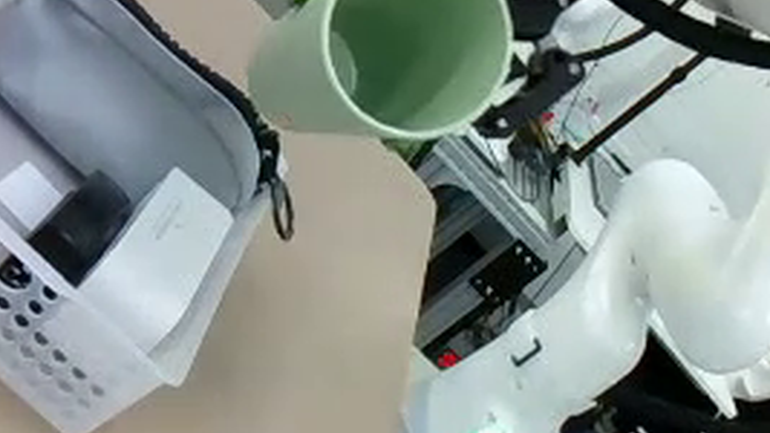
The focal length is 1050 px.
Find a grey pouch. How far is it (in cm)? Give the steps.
Location: (76, 53)
Endpoints: (14, 3), (244, 205)
Size in pixels = √((244 - 14)² + (205 - 3)²) = 306 px
Real size ≈ 18.8 cm
Depth = focal length · real size / size in pixels = 1050 · 18.8 / 306 = 64.5 cm
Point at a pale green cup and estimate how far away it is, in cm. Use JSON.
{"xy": [396, 50], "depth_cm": 49.4}
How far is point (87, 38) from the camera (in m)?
0.601
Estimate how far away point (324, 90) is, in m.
0.426
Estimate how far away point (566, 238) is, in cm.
201.8
